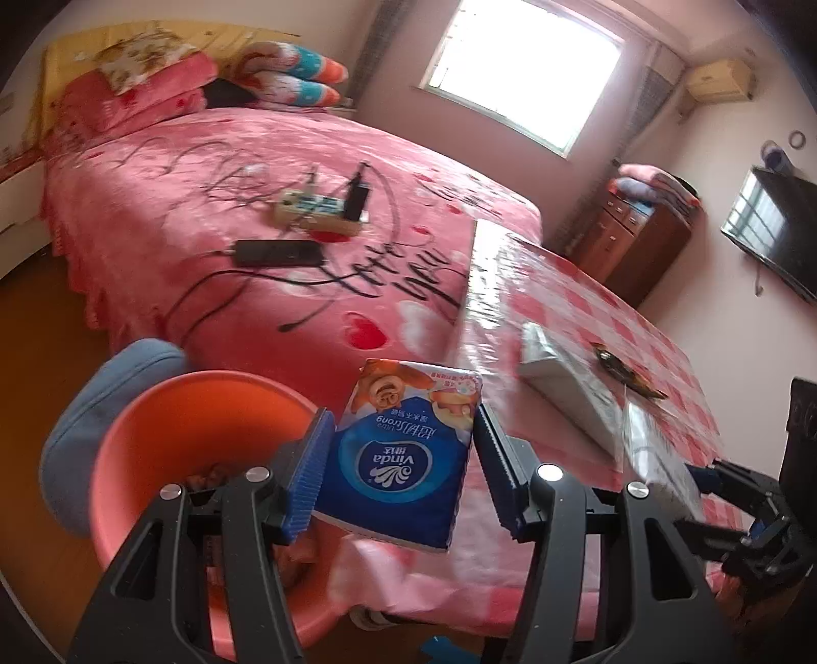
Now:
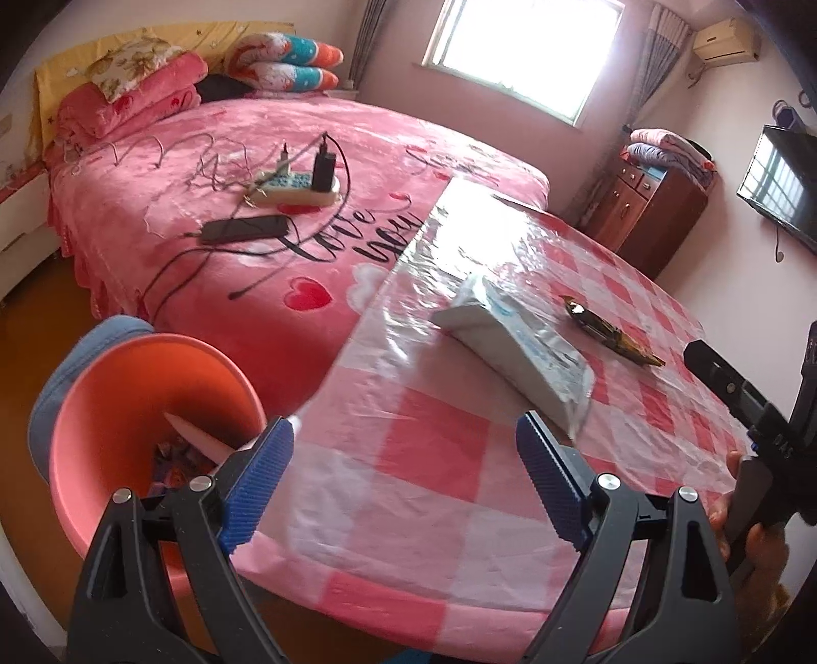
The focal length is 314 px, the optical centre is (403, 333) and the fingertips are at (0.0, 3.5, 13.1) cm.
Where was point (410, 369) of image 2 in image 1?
[508, 414]
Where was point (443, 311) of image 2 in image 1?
[525, 363]
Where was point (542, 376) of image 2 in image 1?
[598, 415]
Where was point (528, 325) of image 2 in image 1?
[577, 371]
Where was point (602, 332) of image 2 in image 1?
[622, 373]
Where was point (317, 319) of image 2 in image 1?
[380, 358]
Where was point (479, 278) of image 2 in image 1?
[538, 329]
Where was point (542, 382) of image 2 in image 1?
[599, 420]
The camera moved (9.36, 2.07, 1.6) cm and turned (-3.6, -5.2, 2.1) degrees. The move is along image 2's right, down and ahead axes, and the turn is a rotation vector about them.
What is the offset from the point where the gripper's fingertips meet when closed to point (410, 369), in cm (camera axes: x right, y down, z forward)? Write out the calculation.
Same point in image 1: (508, 414)
Lens distortion: small
Corrected for the turn = (508, 414) rotated by (3.6, 5.2, -2.1) degrees = (542, 391)
Parallax in x = 542 - 410 = 132 px
Pixels from centre = 542 - 403 = 139 px
Depth = (focal length * move right - pixels from centre * move ahead) / parallax = (314 * 9.36 - 139 * 1.6) / 132 = (2939.04 - 222.4) / 132 = 2716.64 / 132 = 20.6 cm
Right of the camera = (x - centre x) * depth / focal length = (410 - 403) * 20.6 / 314 = 0.5 cm
Down from the camera = (y - centre y) * depth / focal length = (369 - 333) * 20.6 / 314 = 2.4 cm
From the fingertips = (right, down, depth) - fingertips = (0.5, 2.4, 20.6) - (0.0, 3.5, 13.1) = (0.5, -1.1, 7.5) cm
Would the fingertips close on that exact spot? no
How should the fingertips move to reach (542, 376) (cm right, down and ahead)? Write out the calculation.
Same point in image 1: (598, 415)
Lens distortion: too large to triangulate
Depth by eye ~ 19.0 cm
Right of the camera ~ 9.0 cm
Down from the camera ~ 2.8 cm
From the fingertips = (right, down, depth) - fingertips = (9.0, 2.8, 19.0) - (0.0, 3.5, 13.1) = (9.0, -0.7, 5.9) cm
Would the fingertips close on that exact spot? no
